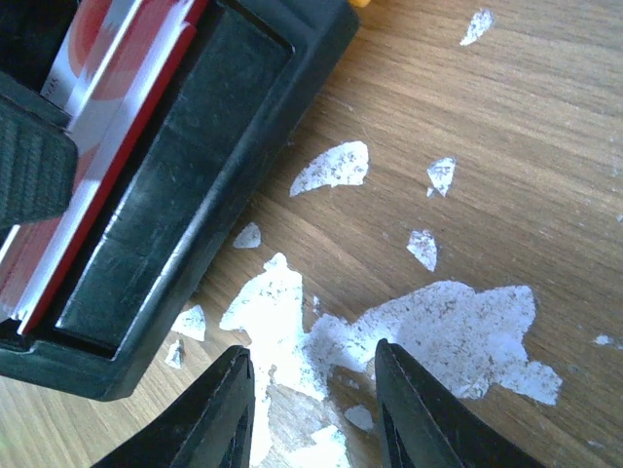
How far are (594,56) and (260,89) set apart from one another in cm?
7.5

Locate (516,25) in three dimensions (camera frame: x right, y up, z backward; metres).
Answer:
(0.050, 0.051, -0.092)

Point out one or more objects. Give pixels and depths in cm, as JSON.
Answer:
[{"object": "bin", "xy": [165, 224], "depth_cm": 8.9}]

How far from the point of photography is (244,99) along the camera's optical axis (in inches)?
3.34

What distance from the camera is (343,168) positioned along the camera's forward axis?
0.112 meters

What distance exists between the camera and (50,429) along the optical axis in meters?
0.170

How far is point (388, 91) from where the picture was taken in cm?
10.7

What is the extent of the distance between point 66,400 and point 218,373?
13.5cm

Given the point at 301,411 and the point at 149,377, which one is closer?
the point at 301,411

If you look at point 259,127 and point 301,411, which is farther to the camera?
point 301,411

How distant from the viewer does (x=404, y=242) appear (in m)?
0.100

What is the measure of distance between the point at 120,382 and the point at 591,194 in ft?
0.400

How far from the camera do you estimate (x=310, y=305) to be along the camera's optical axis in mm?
112

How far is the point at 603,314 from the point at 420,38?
8.1cm

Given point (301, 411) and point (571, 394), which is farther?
point (301, 411)

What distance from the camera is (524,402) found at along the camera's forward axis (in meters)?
0.083

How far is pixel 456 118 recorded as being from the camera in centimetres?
9.7

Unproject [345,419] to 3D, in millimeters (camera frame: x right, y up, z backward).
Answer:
(9, -50, -102)
